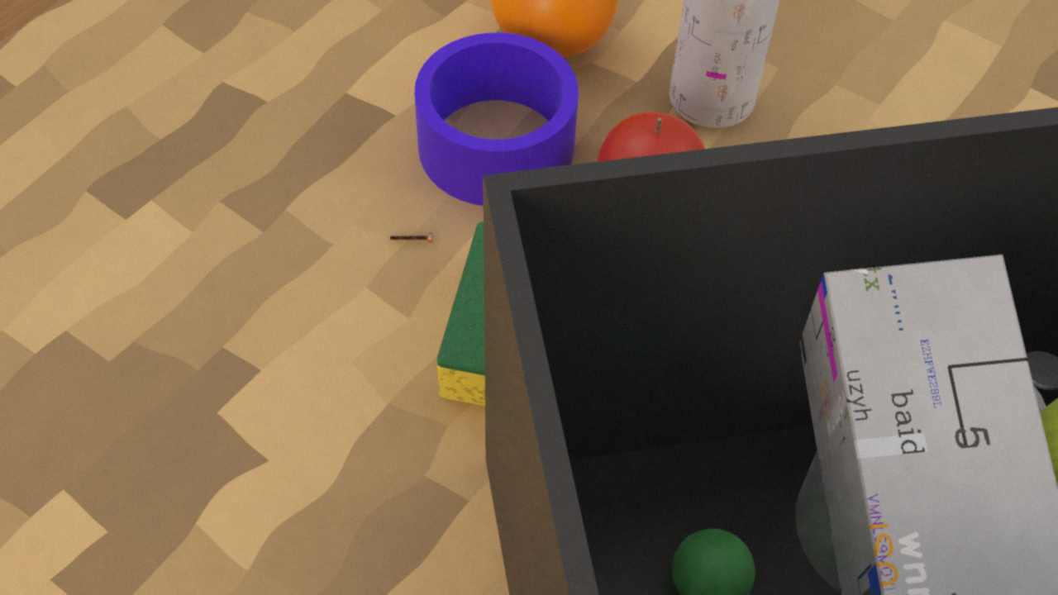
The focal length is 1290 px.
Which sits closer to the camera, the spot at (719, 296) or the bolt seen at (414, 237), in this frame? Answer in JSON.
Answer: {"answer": "spot at (719, 296)"}
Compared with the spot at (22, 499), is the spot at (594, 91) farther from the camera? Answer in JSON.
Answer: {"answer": true}
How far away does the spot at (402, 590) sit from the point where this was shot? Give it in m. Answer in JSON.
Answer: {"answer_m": 0.612}
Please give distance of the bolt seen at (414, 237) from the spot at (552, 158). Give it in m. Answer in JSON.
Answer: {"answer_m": 0.090}
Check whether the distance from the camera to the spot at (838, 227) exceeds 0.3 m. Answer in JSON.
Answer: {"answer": true}
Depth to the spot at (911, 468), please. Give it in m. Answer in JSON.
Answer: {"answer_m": 0.450}
